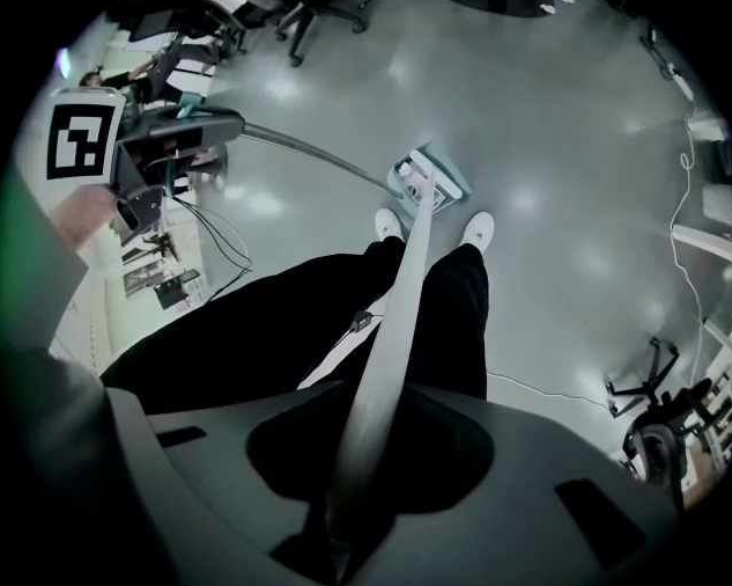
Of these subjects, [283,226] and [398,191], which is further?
[283,226]

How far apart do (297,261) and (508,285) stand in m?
1.149

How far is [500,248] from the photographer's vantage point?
0.576 metres

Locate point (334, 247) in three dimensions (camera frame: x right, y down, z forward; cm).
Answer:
(-16.7, -24.4, 91.0)

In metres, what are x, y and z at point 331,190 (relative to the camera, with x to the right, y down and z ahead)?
(-0.172, -0.503, 0.781)

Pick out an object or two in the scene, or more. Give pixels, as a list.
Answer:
- broom (398, 308)

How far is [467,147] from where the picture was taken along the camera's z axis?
476 mm

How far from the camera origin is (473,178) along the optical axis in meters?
0.519

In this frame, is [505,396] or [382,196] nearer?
[382,196]

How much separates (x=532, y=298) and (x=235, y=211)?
2032 mm

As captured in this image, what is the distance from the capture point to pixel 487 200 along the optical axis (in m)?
0.530

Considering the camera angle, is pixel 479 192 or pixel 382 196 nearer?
pixel 479 192

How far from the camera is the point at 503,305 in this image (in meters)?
0.654

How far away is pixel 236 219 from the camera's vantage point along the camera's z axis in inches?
48.17

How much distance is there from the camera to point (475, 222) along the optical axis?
1.841ft

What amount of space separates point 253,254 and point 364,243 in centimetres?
102.1

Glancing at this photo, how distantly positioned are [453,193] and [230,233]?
176.3cm

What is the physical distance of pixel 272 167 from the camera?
2.843 ft
